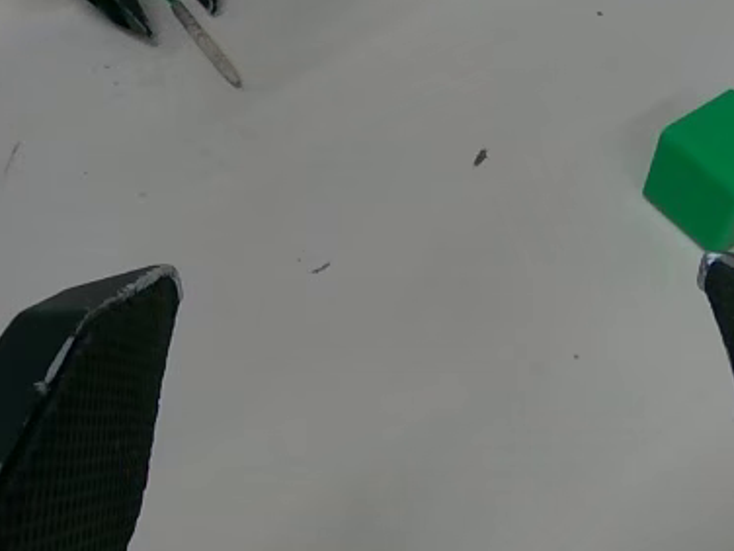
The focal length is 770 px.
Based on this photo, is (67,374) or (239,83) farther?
(239,83)

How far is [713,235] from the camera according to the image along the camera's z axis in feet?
0.681

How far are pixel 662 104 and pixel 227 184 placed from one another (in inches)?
5.73

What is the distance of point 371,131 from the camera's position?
24.8 centimetres

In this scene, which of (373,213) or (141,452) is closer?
(141,452)

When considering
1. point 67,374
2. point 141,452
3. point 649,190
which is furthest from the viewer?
point 649,190

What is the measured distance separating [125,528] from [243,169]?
169 millimetres

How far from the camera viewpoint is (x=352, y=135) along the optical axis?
247 mm

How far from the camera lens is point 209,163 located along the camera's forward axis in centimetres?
24.4

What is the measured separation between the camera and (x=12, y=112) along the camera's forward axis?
0.867 ft

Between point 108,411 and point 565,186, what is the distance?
181 millimetres

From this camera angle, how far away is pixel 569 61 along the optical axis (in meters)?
0.264

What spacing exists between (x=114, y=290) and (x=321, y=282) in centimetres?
12.8

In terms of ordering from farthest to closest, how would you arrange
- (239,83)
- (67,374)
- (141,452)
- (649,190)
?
(239,83), (649,190), (141,452), (67,374)

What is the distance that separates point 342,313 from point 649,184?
0.097 metres

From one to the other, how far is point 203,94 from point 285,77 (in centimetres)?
2.9

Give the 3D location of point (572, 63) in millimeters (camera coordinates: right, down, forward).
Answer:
(72, -75, 263)

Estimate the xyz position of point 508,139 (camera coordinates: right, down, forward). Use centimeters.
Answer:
(4.5, -4.4, 24.3)

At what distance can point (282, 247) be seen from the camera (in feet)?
0.730

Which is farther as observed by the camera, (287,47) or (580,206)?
(287,47)

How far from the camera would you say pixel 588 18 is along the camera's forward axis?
27.8 centimetres

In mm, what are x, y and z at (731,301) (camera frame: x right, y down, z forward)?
(47, 3, 98)

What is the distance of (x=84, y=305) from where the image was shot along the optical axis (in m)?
0.077
